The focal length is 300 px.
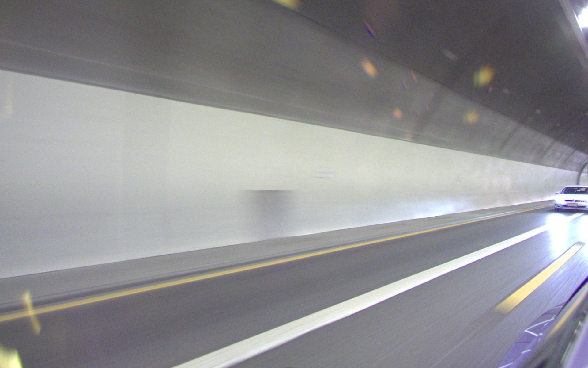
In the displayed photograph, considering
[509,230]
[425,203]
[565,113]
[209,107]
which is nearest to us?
[209,107]

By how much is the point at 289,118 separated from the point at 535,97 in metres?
15.3

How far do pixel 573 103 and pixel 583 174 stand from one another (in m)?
29.0

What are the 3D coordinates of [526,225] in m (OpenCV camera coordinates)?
(8.47, 1.54, 10.90)

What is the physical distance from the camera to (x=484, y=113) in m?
14.2

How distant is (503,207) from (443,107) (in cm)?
958

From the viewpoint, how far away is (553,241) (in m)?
7.86

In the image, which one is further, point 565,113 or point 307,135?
point 565,113

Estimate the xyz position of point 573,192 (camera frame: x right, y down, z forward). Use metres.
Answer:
(16.07, 0.63, 17.25)

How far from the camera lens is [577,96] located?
1842cm

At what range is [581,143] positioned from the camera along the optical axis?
29555 mm

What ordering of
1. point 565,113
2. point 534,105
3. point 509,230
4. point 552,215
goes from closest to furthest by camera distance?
point 509,230 → point 552,215 → point 534,105 → point 565,113

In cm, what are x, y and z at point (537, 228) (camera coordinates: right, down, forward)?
(822, 152, 1009)

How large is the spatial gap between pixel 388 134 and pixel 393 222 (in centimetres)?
304

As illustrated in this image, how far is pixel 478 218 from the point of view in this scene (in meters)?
12.7

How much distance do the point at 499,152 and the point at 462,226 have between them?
10842mm

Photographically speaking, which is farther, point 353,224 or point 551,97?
point 551,97

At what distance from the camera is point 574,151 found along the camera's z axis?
3036 centimetres

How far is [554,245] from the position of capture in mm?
7304

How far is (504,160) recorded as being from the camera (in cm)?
1948

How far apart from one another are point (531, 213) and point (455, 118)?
653 cm

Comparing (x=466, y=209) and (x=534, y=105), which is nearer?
(x=466, y=209)

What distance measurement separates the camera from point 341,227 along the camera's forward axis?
936 cm
